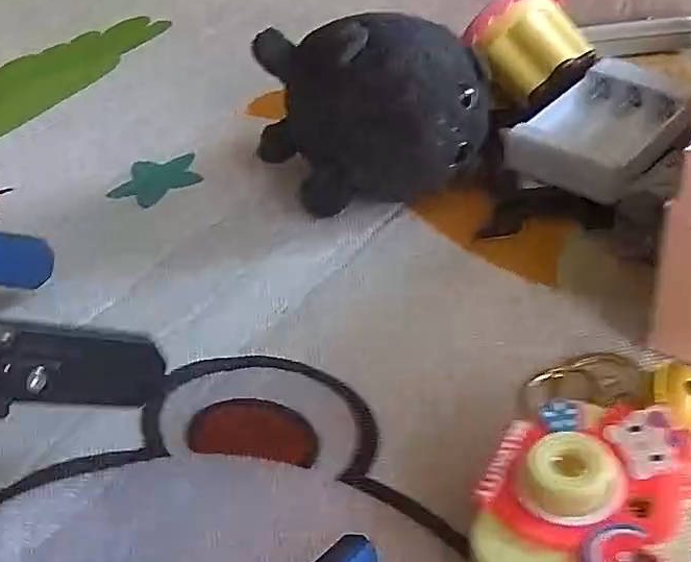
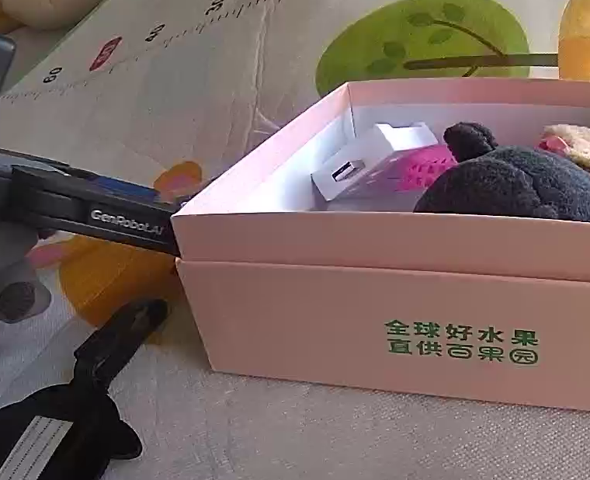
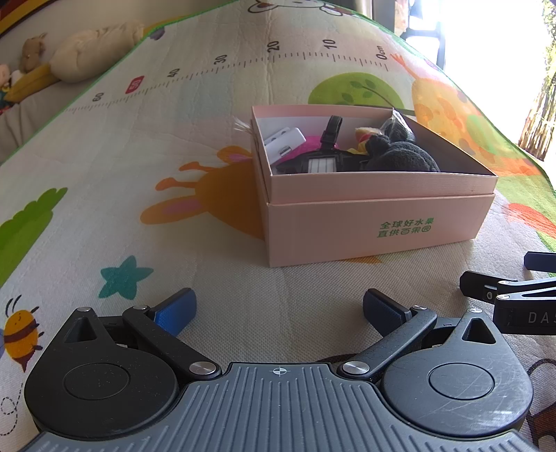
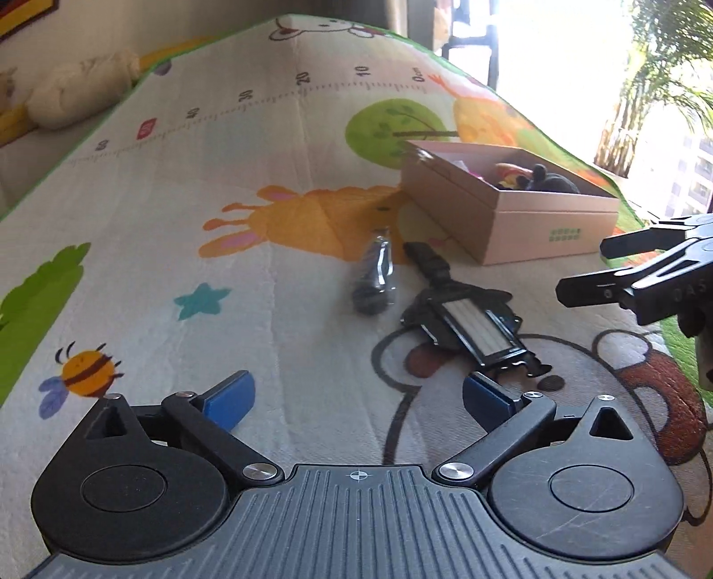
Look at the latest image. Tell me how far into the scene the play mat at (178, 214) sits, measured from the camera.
36.1 centimeters
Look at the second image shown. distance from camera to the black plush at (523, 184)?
16.7 centimeters
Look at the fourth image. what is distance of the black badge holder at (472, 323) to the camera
20.8 centimeters
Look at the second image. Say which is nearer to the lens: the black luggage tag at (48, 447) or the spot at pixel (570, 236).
the spot at pixel (570, 236)
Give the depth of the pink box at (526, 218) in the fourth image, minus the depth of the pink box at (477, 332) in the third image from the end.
8.6 centimeters
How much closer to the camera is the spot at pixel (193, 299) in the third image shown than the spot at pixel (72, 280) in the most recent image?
11.3 centimeters
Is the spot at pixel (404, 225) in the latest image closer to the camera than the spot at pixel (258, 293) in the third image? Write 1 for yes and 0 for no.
0
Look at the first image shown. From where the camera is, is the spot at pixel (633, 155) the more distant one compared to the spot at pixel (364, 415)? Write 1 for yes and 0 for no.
1
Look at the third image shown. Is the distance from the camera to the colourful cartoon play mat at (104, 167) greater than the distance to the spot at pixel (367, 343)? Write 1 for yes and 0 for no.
1
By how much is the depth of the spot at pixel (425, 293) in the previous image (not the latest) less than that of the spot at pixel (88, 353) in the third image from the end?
8.0 centimeters
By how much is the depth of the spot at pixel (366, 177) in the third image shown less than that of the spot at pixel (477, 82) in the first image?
12.7 centimeters
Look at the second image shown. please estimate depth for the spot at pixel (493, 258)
15.8 centimeters
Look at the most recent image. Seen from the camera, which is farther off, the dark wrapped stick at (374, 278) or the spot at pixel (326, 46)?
the spot at pixel (326, 46)
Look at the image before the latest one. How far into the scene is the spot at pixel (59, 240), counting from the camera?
19.5 centimeters
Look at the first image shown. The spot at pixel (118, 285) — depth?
28.8 centimeters
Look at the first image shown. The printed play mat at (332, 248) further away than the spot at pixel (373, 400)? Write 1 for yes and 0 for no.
1
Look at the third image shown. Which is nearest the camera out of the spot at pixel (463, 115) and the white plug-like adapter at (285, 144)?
the white plug-like adapter at (285, 144)
